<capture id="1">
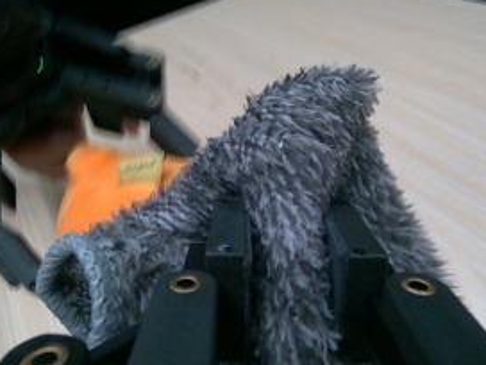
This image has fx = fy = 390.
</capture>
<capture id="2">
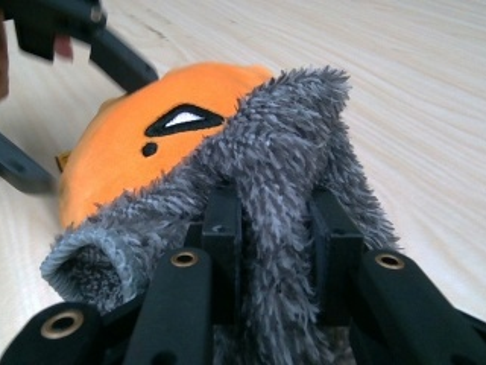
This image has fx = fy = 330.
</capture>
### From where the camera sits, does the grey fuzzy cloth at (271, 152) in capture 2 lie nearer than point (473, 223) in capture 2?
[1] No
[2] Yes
[2] Yes

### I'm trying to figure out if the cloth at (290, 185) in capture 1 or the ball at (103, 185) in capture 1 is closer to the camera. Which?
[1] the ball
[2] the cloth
[2] the cloth

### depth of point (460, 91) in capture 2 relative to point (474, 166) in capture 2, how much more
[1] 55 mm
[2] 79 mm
[1] 55 mm

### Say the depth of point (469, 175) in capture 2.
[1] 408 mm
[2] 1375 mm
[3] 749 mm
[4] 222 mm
[4] 222 mm

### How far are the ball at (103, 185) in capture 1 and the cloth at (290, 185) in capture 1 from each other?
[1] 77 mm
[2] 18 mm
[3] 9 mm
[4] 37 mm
[1] 77 mm

